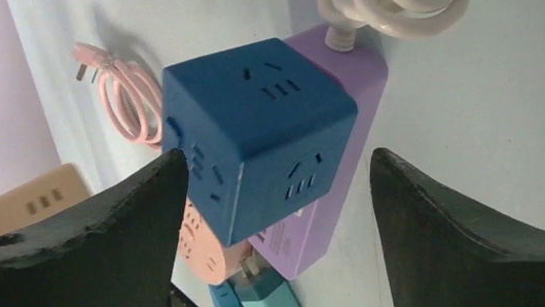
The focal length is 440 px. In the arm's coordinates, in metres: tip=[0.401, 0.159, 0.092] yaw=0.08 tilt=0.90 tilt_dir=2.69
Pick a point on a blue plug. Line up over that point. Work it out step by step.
Blue plug: at (258, 112)
Where the gripper would land: (417, 84)
Gap right in the picture ~ -0.022 m
Gap up in the picture ~ 0.004 m
Picture right, in the arm's axes = (cos(yaw), sin(yaw)) = (cos(0.08), sin(0.08)) = (0.997, 0.080)
Picture up, in the arm's axes = (-sin(yaw), cos(yaw)) = (-0.080, 0.997)
Move = gap right * picture right + gap up * picture up = -0.022 * (0.997, 0.080) + 0.004 * (-0.080, 0.997) = (-0.022, 0.002) m
New position = tip + move = (0.401, 0.159) + (-0.022, 0.002) = (0.379, 0.161) m
Length of the move = sqrt((-0.022)**2 + 0.002**2) = 0.022 m
Lined up before moving (within 0.02 m)? 0.022 >= 0.02, so no
